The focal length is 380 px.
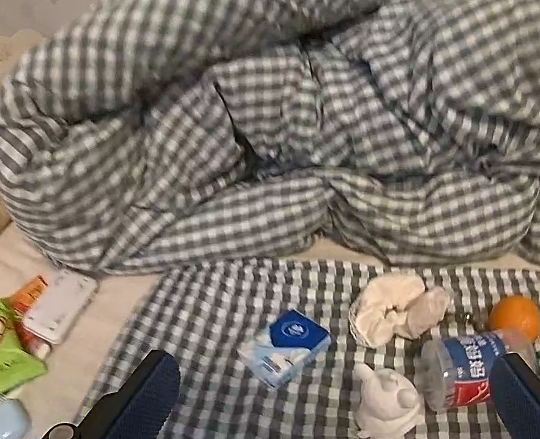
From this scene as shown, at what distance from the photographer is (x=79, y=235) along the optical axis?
0.379 metres

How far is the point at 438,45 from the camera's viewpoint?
0.316 metres

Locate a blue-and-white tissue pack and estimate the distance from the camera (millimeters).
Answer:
[286, 347], 327 millimeters

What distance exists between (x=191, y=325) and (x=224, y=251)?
0.094 meters

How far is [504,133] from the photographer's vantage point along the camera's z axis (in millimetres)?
331

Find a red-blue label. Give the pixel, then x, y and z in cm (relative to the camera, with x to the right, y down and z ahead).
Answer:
(461, 370), at (13.9, 11.2, 23.8)

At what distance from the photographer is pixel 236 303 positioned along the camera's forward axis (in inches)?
15.82

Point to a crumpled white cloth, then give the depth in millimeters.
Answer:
(397, 309), 332 millimeters

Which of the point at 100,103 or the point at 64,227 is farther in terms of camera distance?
the point at 64,227

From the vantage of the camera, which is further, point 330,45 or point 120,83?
point 330,45

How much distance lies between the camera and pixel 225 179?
470 mm

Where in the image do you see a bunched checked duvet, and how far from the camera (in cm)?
[378, 122], 38.6 cm

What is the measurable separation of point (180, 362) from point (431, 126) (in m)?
0.344

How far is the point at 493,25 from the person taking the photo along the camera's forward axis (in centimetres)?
28.3

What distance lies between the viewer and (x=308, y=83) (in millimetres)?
405

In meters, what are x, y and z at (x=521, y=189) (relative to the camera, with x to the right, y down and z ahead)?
(0.280, -0.039, 0.359)

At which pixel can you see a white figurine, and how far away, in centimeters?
(387, 402), 23.2 centimeters

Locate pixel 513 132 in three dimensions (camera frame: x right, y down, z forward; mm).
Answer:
(251, -98, 330)

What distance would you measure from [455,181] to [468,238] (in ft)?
0.222

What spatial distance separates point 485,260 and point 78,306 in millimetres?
499

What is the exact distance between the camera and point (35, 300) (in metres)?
0.402

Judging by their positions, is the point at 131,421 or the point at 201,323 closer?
the point at 131,421
